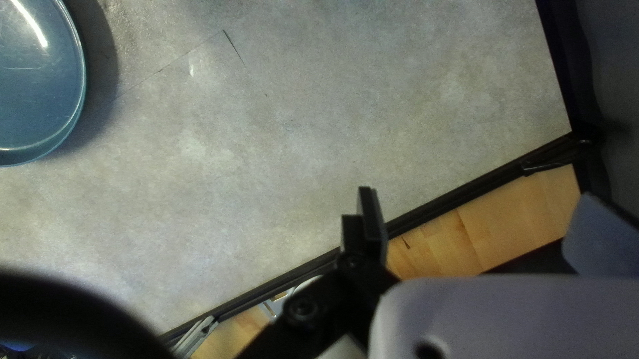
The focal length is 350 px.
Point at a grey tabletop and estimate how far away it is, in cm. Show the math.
Position in the image: (280, 147)
Edges: (20, 166), (499, 166)
Apparent size = 499 − 20 = 479 px
True size ≈ 58.4 cm
Distance from the camera = focal length × true size / apparent size = 350 × 58.4 / 479 = 42.7 cm
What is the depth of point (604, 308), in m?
0.070
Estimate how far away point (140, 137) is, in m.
0.411
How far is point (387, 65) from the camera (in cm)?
39.1
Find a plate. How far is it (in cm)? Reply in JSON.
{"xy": [37, 86], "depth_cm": 38.5}
